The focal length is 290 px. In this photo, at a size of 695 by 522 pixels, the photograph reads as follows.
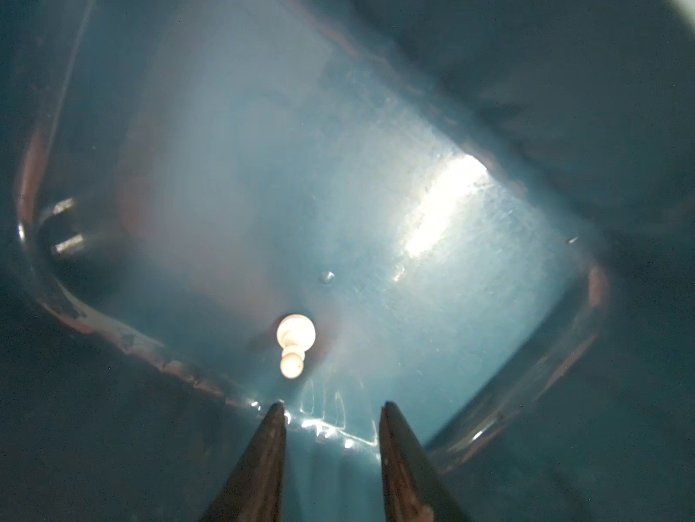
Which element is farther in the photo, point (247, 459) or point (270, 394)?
point (270, 394)

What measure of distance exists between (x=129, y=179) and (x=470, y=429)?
18.2 cm

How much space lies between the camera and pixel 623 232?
10.0 centimetres

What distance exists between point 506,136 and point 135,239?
13.3cm

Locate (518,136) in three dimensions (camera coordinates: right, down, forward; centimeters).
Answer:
(5.0, -3.5, 9.0)

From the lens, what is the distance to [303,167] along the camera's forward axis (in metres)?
0.101

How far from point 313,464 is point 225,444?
0.043 metres

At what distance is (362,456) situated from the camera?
152 millimetres

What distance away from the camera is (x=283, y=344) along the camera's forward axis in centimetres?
11.9

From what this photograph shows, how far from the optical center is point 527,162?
0.101m

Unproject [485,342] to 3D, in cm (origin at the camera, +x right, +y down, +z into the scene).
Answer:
(6.1, 3.4, 13.6)

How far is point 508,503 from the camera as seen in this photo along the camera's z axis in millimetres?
132

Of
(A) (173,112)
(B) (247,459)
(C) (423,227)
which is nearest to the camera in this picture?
(B) (247,459)

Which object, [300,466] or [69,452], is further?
[300,466]

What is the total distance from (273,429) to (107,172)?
97mm

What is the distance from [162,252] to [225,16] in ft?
0.254

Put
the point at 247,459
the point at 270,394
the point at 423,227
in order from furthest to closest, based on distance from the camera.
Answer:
the point at 270,394 → the point at 423,227 → the point at 247,459

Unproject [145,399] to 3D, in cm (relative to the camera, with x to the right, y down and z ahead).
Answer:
(-8.1, 5.1, 11.1)

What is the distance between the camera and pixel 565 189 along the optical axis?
0.102 m

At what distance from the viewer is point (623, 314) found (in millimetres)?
120

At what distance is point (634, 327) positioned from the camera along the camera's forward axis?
0.117 m

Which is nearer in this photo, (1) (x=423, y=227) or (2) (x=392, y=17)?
(2) (x=392, y=17)

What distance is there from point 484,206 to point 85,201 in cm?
14.6
